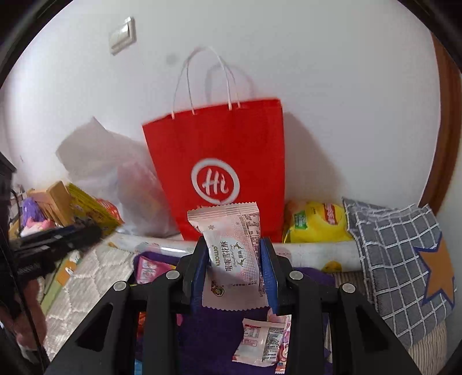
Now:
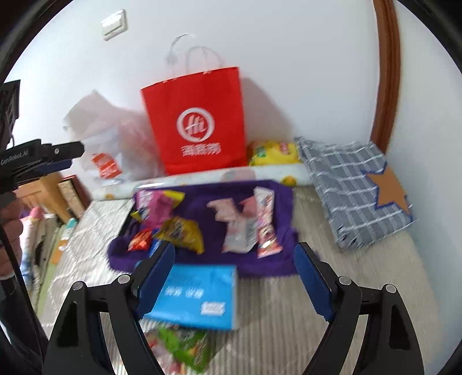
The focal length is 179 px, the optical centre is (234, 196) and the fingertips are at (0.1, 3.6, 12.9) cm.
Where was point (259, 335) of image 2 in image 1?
out of view
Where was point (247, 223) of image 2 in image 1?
[269, 333]
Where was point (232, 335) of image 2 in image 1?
out of view
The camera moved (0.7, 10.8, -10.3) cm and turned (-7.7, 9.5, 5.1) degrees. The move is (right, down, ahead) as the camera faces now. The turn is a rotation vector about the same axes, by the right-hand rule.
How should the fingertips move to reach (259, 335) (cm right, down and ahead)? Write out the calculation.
In image 1: out of view, so can't triangulate
Depth by eye ≈ 19.0 cm
Right of the camera ≈ 3.5 cm
Down from the camera ≈ 19.4 cm
Offset = (right, down, depth) - fingertips = (3.5, 19.4, 19.0) - (0.1, 3.6, 12.9) = (3.4, 15.8, 6.1) cm
Between the fingers? no
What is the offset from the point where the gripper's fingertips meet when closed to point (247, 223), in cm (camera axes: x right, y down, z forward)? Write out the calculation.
In image 1: (269, 333)
Lens distortion: too large to triangulate
Depth by eye ≈ 31.6 cm
Right of the camera = (x - centre x) · depth / focal length = (247 - 234) · 31.6 / 179 = 2.3 cm
Down from the camera = (y - centre y) · depth / focal length = (223 - 196) · 31.6 / 179 = 4.8 cm
Offset = (right, down, depth) - fingertips = (2.3, 4.8, 31.6) - (0.1, 3.6, 12.9) = (2.2, 1.2, 18.7) cm
Between the fingers? no
